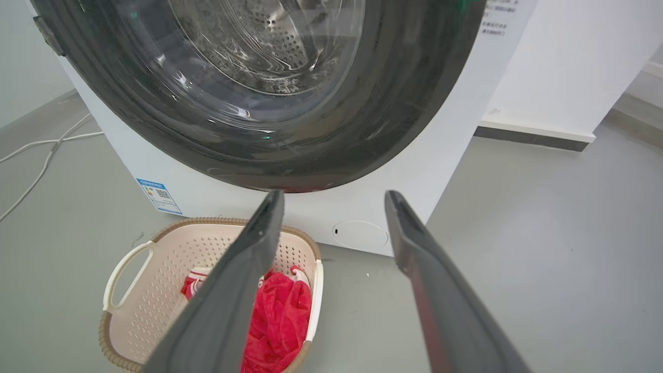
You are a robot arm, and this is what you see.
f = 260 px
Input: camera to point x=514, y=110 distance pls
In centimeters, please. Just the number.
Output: 87.1
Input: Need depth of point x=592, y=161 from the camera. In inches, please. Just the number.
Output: 34.4
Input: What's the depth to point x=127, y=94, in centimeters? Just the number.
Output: 35.4
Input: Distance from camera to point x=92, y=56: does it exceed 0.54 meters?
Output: No
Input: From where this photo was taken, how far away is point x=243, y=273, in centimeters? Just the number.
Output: 7.7
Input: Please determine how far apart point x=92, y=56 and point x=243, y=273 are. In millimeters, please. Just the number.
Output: 420
